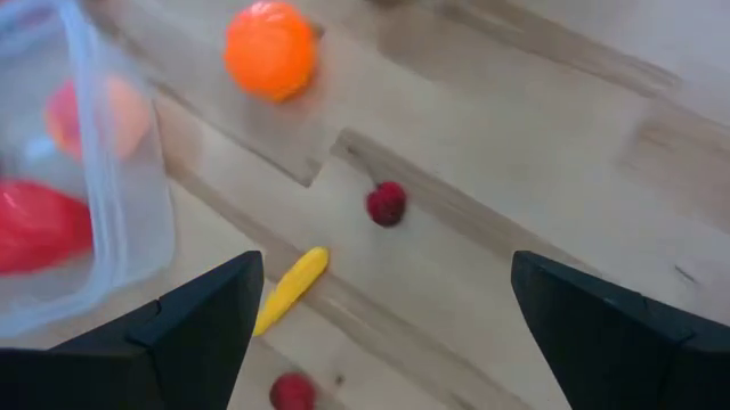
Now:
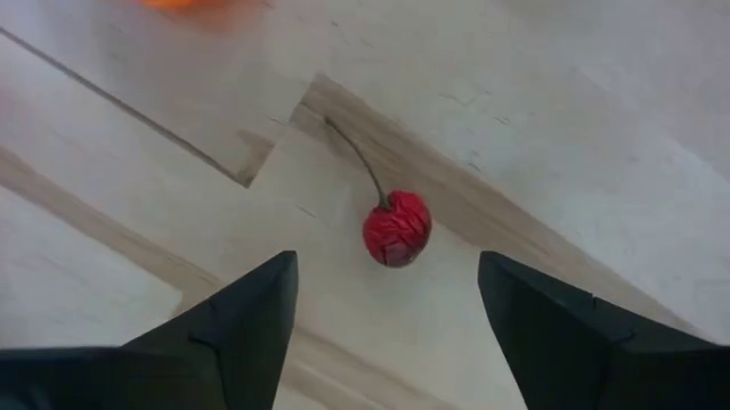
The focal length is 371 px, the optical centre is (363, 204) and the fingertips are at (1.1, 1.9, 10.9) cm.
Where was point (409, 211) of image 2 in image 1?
[389, 191]
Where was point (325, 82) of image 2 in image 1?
[349, 130]
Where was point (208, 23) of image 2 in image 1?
[293, 106]
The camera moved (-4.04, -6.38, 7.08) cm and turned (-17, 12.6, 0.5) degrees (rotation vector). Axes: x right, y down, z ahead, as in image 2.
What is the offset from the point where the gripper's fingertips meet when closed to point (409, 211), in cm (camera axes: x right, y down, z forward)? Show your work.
In image 1: (389, 191)
Lens distortion: small
Without the rotation = (389, 191) rotated by (17, -12.6, -0.5) degrees = (305, 75)
Parallax in y = 75 - 211 = -136 px
Pixels from centre = 75 - 204 = -129 px
Depth = (focal length × move down - pixels from centre × move ahead) / parallax = (371 × (-6.38) - (-129) × 7.08) / (-136) = (-2366.98 - (-913.32)) / (-136) = -1453.66 / (-136) = 10.7 cm
Right of the camera = (x - centre x) × depth / focal length = (409 - 363) × 10.7 / 371 = 1.3 cm
Down from the camera = (y - centre y) × depth / focal length = (211 - 204) × 10.7 / 371 = 0.2 cm
From the fingertips = (right, down, depth) - fingertips = (1.3, 0.2, 10.7) - (1.1, 1.9, 10.9) = (0.2, -1.7, -0.2) cm
Between the fingers? maybe
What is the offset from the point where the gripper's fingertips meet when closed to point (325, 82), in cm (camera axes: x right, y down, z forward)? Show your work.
In image 1: (349, 130)
Lens distortion: small
Without the rotation = (349, 130) rotated by (17, -12.6, -0.5) degrees = (257, -1)
Parallax in y = -1 - 82 = -83 px
Pixels from centre = -1 - 204 = -205 px
Depth = (focal length × move down - pixels from centre × move ahead) / parallax = (371 × (-6.38) - (-205) × 7.08) / (-83) = (-2366.98 - (-1451.4)) / (-83) = -915.58 / (-83) = 11.0 cm
Right of the camera = (x - centre x) × depth / focal length = (325 - 363) × 11.0 / 371 = -1.1 cm
Down from the camera = (y - centre y) × depth / focal length = (82 - 204) × 11.0 / 371 = -3.6 cm
From the fingertips = (right, down, depth) - fingertips = (-1.1, -3.6, 11.0) - (1.1, 1.9, 10.9) = (-2.2, -5.5, 0.1) cm
Between the fingers? no
